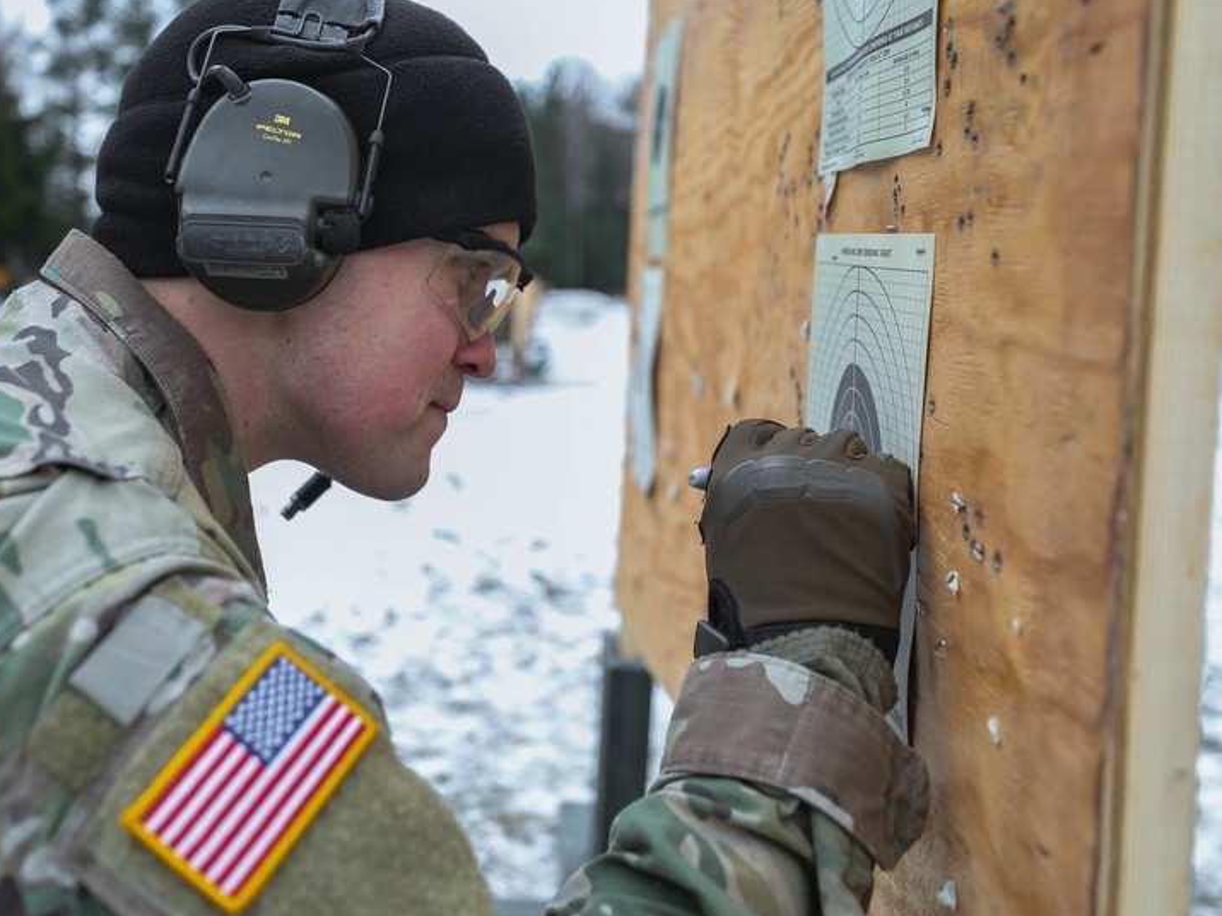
real distance pixel <111, 657> to the black fleece beanie at <421, 129> - 13.9 inches.
the paper target at <874, 363> distance from lens - 29.5 inches.
depth at pixel <19, 766> - 21.3 inches.
the eyeglasses at <479, 281> range from camera - 32.1 inches.
lens-to-ear protection headset at <277, 151> distance - 29.3 inches.
